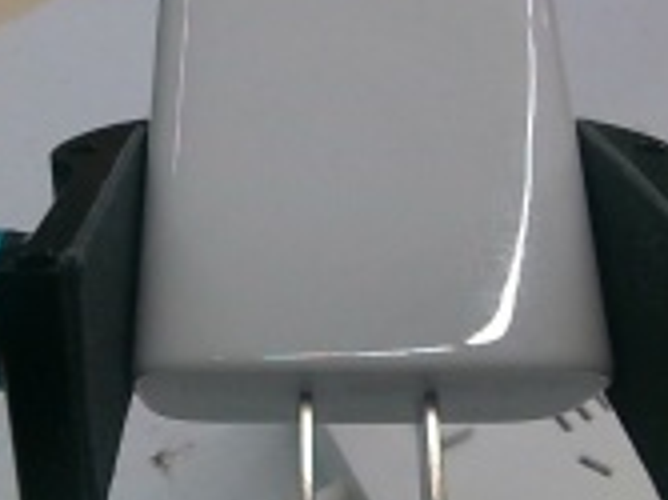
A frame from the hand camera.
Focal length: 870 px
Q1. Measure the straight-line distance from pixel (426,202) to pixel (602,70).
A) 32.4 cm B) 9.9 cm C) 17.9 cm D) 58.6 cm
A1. A

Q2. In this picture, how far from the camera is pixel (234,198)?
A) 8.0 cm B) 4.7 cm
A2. A

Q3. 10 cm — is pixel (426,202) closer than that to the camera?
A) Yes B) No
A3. A

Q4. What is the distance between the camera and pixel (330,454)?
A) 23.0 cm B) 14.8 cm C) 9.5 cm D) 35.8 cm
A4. A

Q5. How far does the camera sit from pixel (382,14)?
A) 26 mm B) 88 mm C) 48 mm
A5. B

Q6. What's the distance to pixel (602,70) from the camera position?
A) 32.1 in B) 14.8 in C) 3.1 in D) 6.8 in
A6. B

